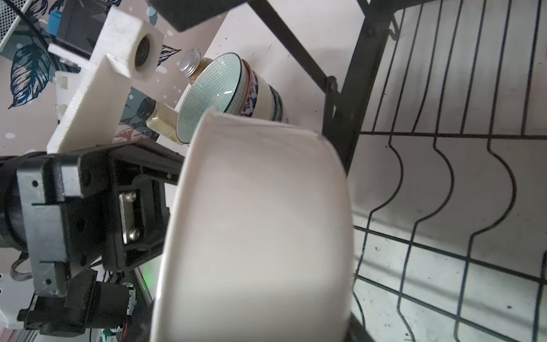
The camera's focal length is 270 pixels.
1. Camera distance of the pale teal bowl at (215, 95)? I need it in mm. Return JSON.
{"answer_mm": 354}
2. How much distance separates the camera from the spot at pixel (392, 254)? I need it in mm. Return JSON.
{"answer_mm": 244}
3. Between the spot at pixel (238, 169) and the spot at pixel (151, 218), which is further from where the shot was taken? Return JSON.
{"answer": "spot at pixel (151, 218)"}
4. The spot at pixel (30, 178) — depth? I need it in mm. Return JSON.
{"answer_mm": 116}
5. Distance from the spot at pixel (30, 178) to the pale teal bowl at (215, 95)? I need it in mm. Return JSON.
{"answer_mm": 260}
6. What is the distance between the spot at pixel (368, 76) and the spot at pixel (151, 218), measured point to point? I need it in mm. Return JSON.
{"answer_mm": 227}
